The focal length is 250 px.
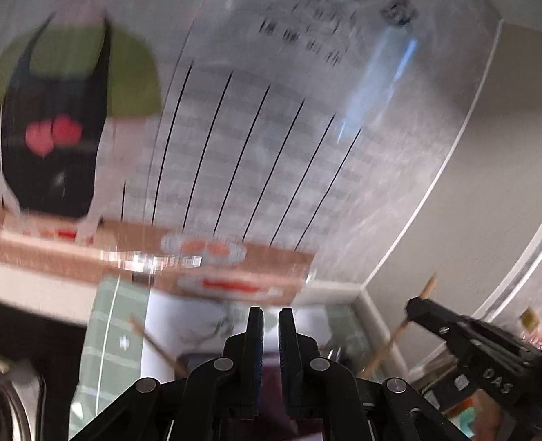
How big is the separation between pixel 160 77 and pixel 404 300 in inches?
18.26

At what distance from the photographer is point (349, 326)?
406 mm

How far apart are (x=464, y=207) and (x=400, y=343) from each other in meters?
0.245

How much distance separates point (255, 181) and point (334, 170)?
0.101 metres

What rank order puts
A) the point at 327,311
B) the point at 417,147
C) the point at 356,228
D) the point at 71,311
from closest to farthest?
the point at 71,311
the point at 417,147
the point at 356,228
the point at 327,311

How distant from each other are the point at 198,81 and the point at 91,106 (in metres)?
0.117

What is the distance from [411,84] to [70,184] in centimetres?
44.0

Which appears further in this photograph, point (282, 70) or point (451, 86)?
point (451, 86)

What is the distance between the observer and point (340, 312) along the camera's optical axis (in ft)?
1.407

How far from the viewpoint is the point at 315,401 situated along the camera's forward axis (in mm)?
60

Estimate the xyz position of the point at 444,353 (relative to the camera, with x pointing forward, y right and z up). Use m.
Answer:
(0.308, 0.301, -0.217)

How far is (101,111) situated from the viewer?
0.656 ft

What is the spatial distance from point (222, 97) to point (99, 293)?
0.937 ft

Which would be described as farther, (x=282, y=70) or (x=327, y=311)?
(x=327, y=311)

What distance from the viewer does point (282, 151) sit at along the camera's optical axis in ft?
0.915

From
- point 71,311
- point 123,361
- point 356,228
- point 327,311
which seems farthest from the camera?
point 327,311

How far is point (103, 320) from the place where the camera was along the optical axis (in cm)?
24.1

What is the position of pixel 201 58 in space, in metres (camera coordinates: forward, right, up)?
(0.202, -0.066, 0.160)

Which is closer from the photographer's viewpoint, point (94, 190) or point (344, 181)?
point (94, 190)

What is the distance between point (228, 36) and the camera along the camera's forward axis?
0.194 metres

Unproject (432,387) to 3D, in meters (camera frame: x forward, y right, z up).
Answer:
(0.273, 0.264, -0.258)

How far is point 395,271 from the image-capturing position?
1.317 ft

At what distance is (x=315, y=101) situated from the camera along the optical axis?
25.2 centimetres
